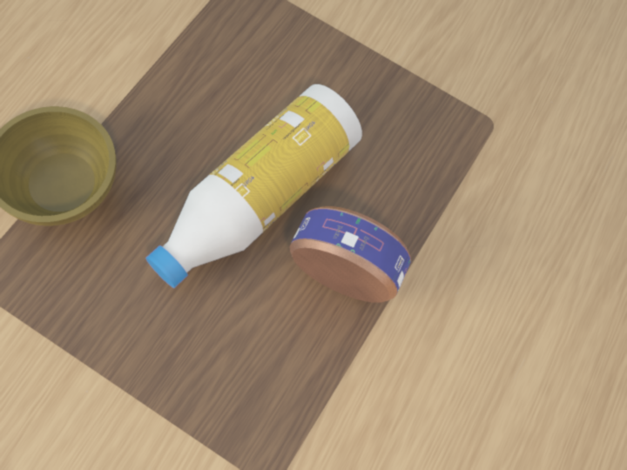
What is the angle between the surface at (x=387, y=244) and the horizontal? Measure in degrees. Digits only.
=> 29
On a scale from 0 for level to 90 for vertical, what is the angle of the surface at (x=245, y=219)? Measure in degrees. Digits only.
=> 43
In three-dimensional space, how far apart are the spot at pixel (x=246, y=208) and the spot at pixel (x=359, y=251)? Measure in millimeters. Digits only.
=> 92
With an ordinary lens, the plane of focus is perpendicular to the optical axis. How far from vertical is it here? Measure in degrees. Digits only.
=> 69
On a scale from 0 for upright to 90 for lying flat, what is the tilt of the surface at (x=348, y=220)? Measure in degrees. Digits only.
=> 75
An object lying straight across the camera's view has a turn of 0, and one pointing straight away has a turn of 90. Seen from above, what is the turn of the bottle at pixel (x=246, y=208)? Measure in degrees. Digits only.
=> 47
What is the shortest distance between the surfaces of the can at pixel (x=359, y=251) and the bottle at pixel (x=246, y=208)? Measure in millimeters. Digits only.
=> 18
